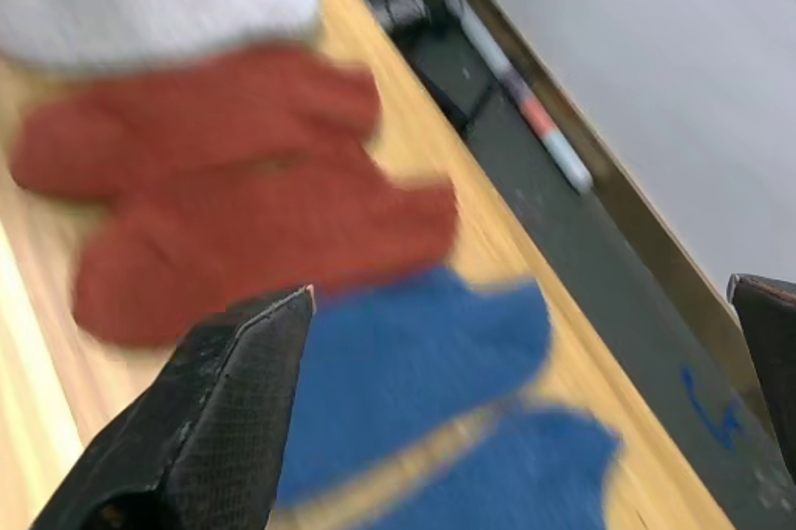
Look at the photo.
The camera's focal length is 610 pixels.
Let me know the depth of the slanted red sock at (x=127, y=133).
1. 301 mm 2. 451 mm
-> 1. 301 mm
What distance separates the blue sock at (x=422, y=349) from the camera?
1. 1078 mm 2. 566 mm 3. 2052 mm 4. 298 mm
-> 4. 298 mm
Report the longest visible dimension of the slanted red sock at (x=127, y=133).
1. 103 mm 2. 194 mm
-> 2. 194 mm
